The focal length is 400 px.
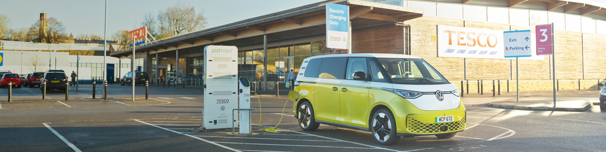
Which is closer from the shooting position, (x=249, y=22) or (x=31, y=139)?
(x=31, y=139)

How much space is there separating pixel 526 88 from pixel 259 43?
21.6 m

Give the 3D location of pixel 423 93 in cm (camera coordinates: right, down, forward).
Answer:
(189, 27, 621)

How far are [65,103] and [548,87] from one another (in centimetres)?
3127

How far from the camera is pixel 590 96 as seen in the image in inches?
816

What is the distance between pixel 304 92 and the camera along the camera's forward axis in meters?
8.32

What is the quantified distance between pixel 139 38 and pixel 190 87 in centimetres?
1693

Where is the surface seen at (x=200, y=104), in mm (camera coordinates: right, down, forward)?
(-4150, 1135, 16094)

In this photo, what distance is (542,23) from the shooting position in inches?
1141

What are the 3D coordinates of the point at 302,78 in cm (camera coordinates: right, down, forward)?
(0, 6, 851)

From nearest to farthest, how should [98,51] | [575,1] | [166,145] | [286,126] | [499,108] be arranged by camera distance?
[166,145]
[286,126]
[499,108]
[575,1]
[98,51]

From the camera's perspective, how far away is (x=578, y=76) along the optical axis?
31.4 metres

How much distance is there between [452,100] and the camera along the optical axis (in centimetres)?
646

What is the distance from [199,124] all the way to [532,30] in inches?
1063

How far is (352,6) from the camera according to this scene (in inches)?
794

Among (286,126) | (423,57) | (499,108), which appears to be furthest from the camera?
(423,57)

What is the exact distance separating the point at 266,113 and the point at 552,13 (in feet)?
88.4

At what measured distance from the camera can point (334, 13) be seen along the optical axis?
1800cm

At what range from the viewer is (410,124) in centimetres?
612

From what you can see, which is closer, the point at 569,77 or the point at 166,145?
the point at 166,145

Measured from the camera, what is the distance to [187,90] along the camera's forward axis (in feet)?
95.1

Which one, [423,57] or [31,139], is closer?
[31,139]

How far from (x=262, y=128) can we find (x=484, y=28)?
2189cm
